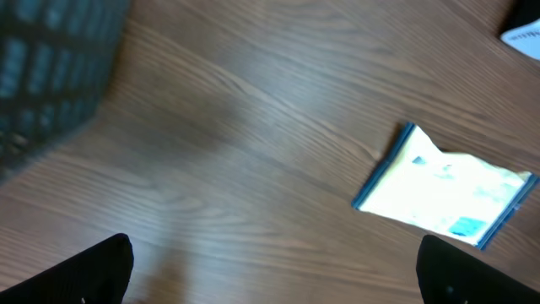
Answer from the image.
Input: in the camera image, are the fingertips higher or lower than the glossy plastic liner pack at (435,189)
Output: lower
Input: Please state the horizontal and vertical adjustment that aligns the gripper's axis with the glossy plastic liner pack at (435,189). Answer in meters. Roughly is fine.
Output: 0.24 right, then 0.15 down
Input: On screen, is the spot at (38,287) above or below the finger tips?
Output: below
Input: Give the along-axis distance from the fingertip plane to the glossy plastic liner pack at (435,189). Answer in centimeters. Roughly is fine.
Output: 26
